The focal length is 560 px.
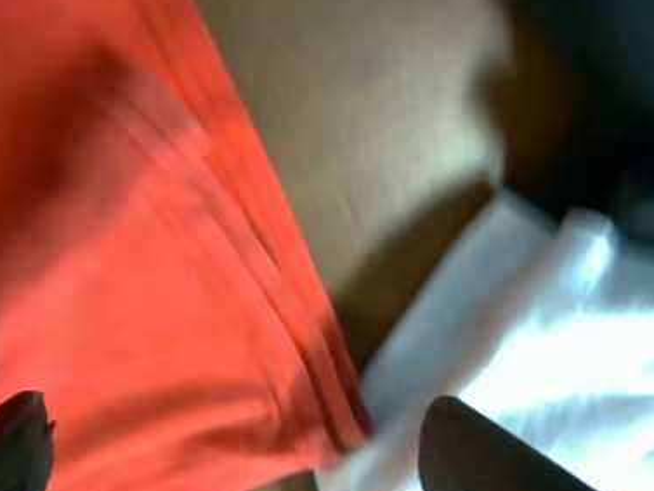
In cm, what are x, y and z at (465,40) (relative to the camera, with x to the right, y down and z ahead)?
(4.3, -6.5, 18.5)

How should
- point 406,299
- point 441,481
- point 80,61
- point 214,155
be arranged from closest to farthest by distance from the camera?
point 441,481
point 80,61
point 214,155
point 406,299

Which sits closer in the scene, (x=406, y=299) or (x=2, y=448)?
(x=2, y=448)

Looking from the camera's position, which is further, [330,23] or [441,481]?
[330,23]

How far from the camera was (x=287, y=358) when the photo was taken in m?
0.218

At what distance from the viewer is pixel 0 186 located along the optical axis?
16.3cm

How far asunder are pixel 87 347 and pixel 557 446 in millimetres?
159

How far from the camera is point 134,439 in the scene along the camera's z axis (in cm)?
21.7

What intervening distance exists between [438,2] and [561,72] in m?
0.050

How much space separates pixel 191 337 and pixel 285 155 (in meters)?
0.075

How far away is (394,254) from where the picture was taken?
0.211 m

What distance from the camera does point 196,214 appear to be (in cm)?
18.5

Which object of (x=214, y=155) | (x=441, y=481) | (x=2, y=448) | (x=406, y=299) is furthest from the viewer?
(x=406, y=299)

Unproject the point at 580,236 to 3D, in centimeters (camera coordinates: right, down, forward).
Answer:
(7.8, -0.3, 19.1)

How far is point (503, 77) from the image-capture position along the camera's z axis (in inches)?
7.61

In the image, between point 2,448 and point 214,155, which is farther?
point 214,155

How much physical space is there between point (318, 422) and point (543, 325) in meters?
0.095

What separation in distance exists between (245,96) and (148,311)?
0.273ft

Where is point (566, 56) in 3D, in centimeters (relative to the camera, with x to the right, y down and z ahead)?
(7.3, -5.9, 18.4)

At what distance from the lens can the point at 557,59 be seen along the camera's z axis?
7.59 inches

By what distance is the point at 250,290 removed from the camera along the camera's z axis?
202 millimetres

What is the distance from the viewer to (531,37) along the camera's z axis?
19.0 centimetres

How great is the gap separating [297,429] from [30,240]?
128 mm
